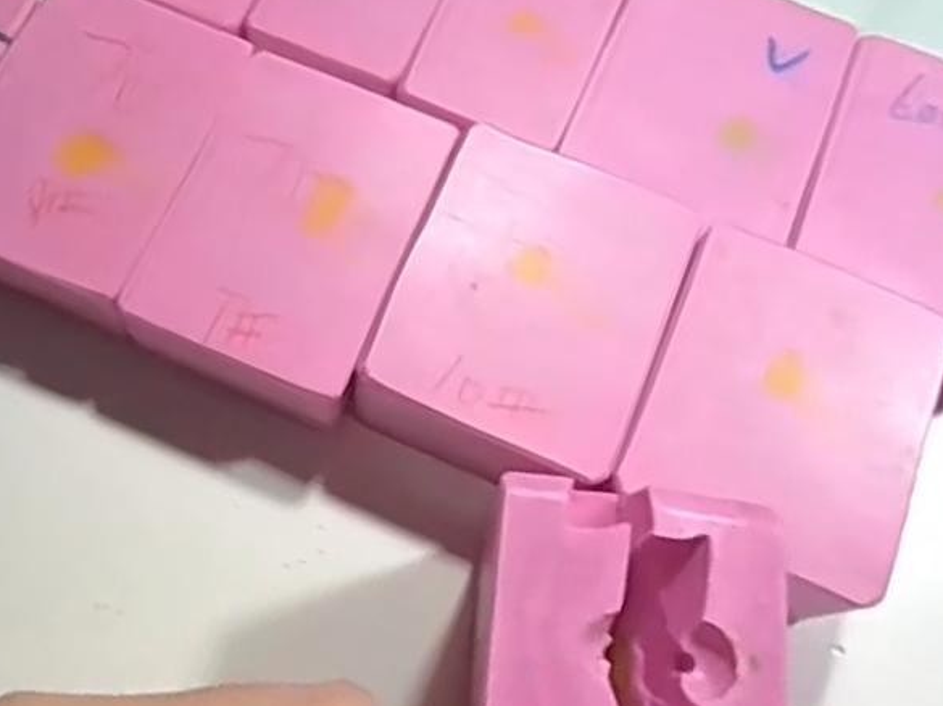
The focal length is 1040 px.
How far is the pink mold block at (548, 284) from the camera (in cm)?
22.8
